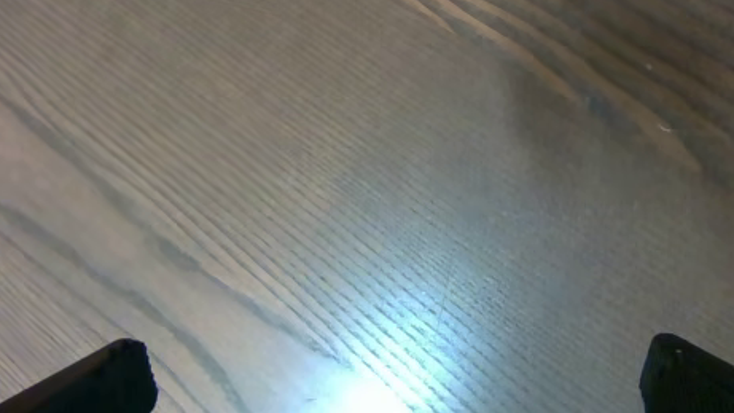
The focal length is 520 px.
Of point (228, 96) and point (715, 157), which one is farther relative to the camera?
point (228, 96)

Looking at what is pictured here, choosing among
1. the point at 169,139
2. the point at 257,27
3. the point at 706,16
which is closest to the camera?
the point at 706,16

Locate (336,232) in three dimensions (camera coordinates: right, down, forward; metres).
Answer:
(-0.016, 0.014, 0.289)

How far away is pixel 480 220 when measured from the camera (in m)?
0.264

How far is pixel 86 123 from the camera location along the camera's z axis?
0.343 m

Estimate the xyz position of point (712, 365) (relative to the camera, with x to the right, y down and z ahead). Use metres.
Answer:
(0.053, 0.024, 0.078)

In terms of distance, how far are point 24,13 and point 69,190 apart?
130 mm

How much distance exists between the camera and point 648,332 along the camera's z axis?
0.240 m

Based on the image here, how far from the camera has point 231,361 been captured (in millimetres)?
313

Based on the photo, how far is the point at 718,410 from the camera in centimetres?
7.4

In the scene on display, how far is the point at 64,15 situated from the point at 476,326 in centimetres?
33.2

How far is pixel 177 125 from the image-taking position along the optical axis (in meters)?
0.320

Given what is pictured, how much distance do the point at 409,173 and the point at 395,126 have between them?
2.6 centimetres

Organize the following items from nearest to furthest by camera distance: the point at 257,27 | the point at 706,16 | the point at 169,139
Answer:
the point at 706,16 < the point at 257,27 < the point at 169,139

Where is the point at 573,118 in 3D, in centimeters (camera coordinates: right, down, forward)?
(10.1, -4.3, 24.7)

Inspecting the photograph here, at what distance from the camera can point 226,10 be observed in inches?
12.08

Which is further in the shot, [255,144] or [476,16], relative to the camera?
[255,144]

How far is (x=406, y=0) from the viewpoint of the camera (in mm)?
272

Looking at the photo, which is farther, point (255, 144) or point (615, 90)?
point (255, 144)

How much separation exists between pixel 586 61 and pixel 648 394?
0.628 ft

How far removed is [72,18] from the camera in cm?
34.4

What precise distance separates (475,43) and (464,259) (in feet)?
0.364

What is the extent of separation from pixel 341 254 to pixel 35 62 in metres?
0.256
